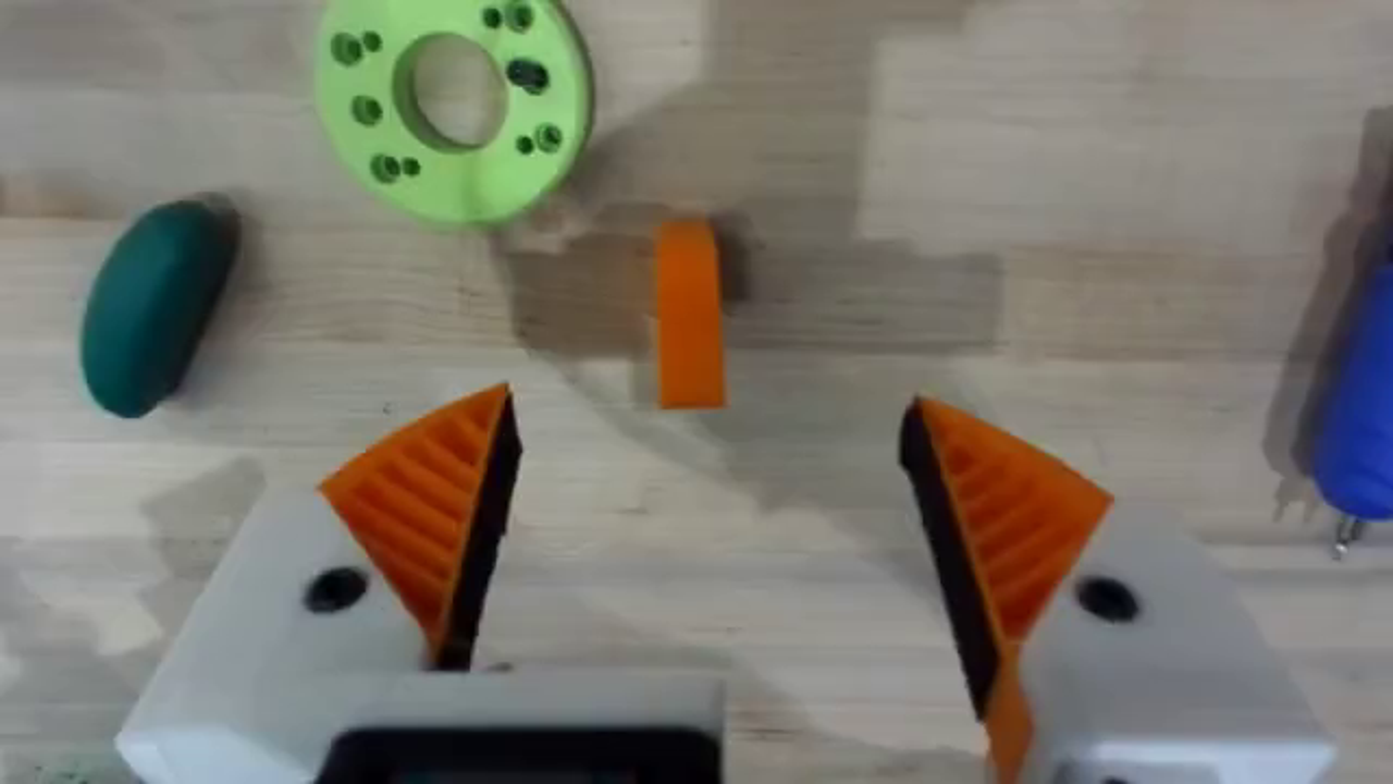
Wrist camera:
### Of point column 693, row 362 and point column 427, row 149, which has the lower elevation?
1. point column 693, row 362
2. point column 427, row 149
2

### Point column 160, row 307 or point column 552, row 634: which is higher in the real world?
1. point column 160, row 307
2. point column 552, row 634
1

